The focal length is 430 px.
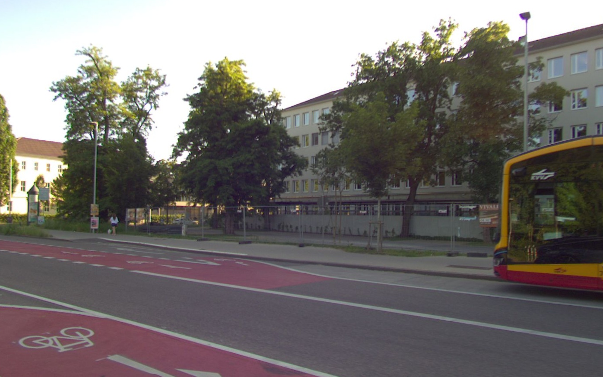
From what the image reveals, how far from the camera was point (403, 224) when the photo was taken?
133 feet

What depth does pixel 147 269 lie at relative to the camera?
38.8ft

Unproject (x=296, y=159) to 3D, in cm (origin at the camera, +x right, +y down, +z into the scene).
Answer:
(-71, -345, 5259)

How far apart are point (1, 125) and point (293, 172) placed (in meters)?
54.0

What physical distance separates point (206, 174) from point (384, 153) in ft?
60.8

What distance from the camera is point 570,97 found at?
140ft

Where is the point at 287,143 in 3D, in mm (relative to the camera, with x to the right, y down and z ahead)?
(-1670, -5166, 51122)

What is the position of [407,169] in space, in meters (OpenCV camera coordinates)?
(4.51, -0.75, 19.20)

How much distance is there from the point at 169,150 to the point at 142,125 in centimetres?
1004

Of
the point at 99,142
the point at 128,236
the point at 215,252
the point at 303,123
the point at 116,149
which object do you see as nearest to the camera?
the point at 215,252

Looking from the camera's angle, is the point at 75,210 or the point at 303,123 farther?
the point at 303,123

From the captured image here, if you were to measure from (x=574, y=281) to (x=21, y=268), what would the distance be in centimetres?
1313

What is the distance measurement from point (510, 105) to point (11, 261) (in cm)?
3409

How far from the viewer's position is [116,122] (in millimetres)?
41524

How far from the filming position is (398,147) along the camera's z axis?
18.8 meters

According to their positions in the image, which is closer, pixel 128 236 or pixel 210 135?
pixel 128 236

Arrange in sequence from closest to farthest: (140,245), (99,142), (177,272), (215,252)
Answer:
1. (177,272)
2. (215,252)
3. (140,245)
4. (99,142)

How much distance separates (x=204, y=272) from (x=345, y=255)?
783cm

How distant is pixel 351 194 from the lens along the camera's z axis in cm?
5747

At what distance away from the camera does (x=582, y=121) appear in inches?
1643

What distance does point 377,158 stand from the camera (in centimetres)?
1873

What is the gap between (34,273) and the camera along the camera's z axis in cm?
995

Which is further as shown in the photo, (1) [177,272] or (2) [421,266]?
(2) [421,266]
